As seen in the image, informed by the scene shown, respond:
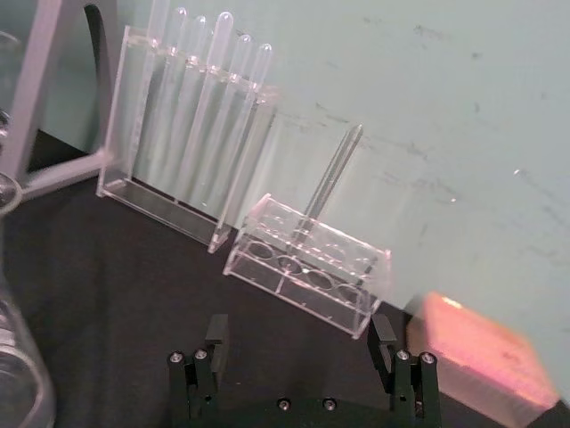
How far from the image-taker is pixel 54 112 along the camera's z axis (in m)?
0.47

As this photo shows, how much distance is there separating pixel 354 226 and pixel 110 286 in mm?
264

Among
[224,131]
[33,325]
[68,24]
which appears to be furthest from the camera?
[224,131]

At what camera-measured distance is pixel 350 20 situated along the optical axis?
0.34m

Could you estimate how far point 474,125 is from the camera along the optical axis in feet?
1.13

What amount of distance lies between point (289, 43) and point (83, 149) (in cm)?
32.0

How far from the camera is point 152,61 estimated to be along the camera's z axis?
1.183ft

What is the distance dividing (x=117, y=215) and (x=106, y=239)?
4.4 centimetres

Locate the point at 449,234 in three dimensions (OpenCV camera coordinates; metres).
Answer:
(0.185, 0.022, 0.388)

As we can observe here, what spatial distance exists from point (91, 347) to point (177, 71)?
0.29m

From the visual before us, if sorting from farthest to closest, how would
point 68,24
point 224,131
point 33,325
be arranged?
point 224,131
point 68,24
point 33,325

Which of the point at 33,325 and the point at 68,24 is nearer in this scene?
the point at 33,325

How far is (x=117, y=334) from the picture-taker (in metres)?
0.27

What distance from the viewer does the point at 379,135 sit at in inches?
14.64

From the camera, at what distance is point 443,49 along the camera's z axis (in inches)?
12.93

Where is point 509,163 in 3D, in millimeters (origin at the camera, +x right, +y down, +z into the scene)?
(226, -50, 346)

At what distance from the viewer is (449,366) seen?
0.32m

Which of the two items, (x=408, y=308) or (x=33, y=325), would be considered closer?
(x=33, y=325)

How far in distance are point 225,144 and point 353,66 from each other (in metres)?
0.17

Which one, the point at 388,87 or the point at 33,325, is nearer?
the point at 33,325

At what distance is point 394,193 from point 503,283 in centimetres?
15.9

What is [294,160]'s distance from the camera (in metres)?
0.41

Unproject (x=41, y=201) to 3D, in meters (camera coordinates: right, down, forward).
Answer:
(-0.249, -0.013, 0.358)
